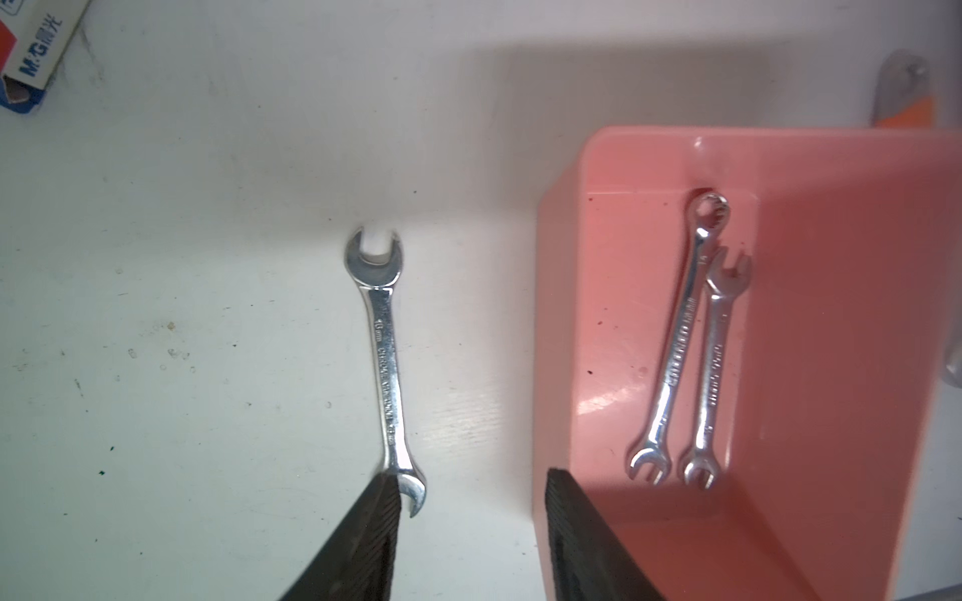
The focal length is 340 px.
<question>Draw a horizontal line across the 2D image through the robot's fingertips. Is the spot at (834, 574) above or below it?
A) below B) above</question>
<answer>A</answer>
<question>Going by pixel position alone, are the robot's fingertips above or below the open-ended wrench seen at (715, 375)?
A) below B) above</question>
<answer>A</answer>
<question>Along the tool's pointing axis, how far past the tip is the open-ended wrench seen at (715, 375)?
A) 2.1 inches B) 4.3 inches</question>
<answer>B</answer>
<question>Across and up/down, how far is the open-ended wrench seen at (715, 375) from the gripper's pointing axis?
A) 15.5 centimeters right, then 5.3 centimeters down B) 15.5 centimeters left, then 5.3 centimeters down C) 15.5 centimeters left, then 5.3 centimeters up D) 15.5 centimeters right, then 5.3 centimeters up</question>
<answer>A</answer>
